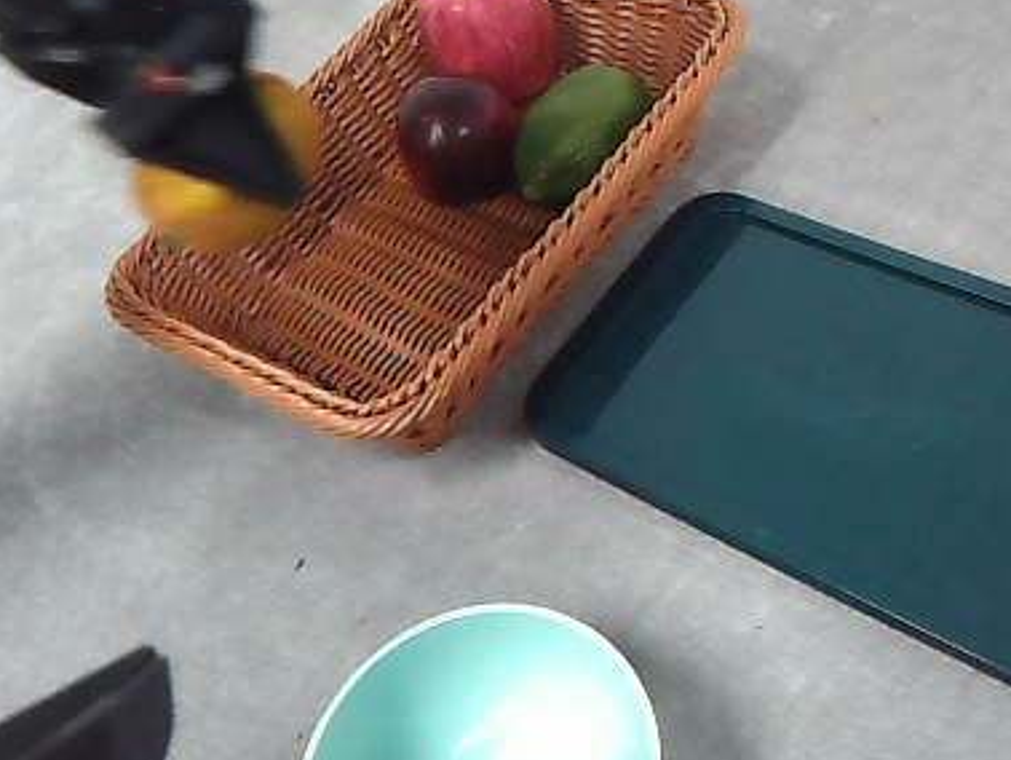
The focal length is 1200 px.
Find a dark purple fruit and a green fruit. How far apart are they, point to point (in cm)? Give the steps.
Dark purple fruit: pixel (458, 137), depth: about 56.6 cm
Green fruit: pixel (581, 129), depth: about 55.3 cm
Offset in the image plane: about 5.8 cm
Depth offset = 56.6 - 55.3 = 1.3 cm
Straight-line distance = sqrt(offset in the image plane^2 + depth offset^2) = sqrt(5.8^2 + 1.3^2) = 5.9 cm
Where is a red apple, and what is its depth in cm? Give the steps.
Position in the image: (488, 20)
Opposite edges: (428, 67), (550, 6)
Size in pixels = sqrt((550 - 428)^2 + (67 - 6)^2) = 136 px
Real size: about 6.9 cm
Distance = focal length * real size / size in pixels = 1200 * 6.9 / 136 = 60.9 cm
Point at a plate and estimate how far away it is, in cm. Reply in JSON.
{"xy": [902, 424], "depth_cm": 49.0}
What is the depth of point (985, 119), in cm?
59.0
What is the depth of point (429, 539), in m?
0.507
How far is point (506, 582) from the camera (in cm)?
48.7
